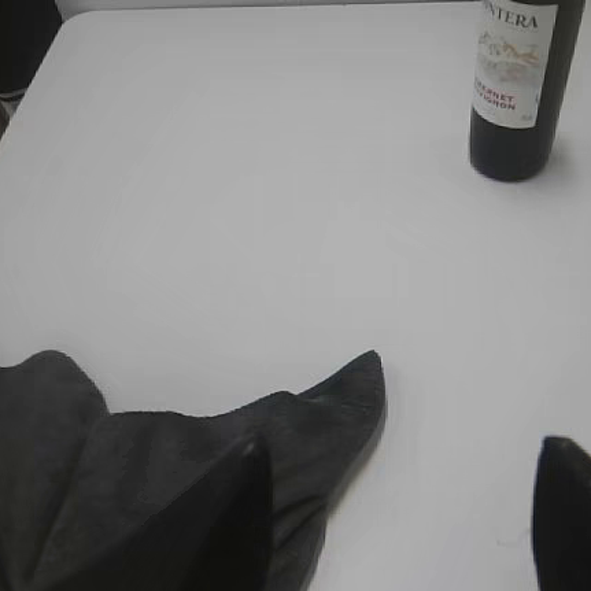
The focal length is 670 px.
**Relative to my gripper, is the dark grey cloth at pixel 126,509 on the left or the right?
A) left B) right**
A)

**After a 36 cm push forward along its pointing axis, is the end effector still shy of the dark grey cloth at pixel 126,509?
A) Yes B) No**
B)

